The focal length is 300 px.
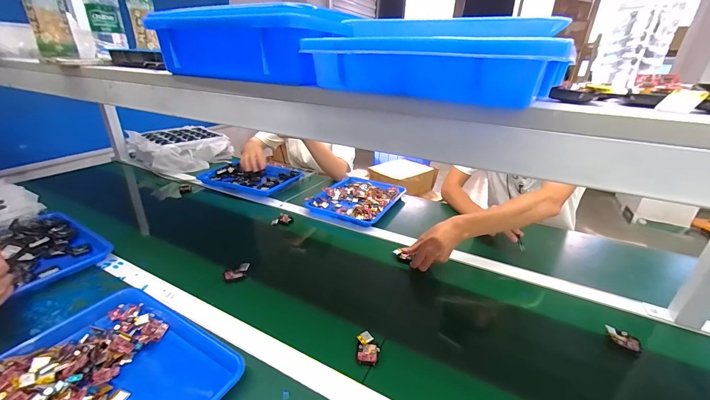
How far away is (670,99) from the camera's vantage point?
227mm

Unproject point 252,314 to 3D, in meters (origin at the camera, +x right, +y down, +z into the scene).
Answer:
(-0.215, 0.241, 0.631)

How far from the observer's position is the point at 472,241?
86.7cm

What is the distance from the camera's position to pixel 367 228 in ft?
2.80

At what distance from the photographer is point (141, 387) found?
0.43 m

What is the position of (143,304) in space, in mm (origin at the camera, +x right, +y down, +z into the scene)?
(-391, 193, 555)

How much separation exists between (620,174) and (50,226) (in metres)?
1.08

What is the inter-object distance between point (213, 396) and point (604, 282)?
7.470 ft

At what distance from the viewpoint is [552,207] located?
0.71m

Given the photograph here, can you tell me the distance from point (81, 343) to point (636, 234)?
279.7cm

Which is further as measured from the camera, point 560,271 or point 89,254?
point 560,271

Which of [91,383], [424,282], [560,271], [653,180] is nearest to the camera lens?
[653,180]

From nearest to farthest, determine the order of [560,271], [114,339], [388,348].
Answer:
[114,339] < [388,348] < [560,271]

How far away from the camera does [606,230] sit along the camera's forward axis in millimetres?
2171

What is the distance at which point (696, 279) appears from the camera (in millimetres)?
538

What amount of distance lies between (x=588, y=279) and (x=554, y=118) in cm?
225.1

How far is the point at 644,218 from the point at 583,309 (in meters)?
1.79

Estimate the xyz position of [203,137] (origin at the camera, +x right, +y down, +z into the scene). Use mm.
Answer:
(-639, -264, 1267)

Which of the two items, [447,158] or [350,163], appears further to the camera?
[350,163]

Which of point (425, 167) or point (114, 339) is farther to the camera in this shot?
point (425, 167)

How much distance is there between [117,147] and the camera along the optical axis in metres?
1.22

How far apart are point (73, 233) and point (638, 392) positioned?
132.2cm

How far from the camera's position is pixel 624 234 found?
82.19 inches
